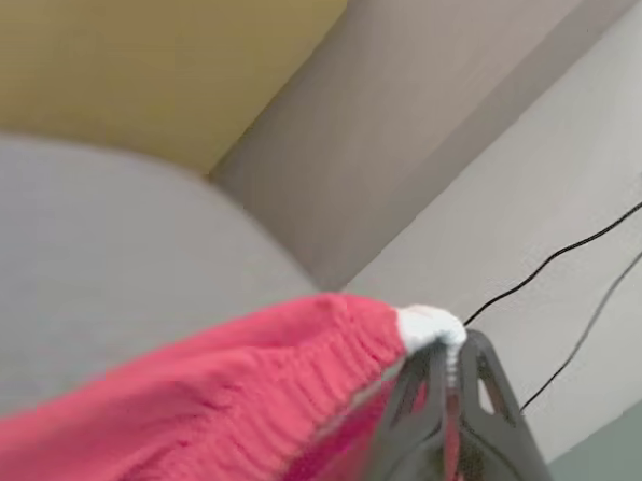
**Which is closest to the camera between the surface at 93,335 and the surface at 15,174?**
The surface at 93,335.

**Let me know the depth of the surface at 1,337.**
281 mm.

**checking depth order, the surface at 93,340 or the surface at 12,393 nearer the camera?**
The surface at 12,393.

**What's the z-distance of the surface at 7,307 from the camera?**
296 mm.

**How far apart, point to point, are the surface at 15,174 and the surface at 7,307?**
121 mm.

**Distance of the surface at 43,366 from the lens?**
281 mm.

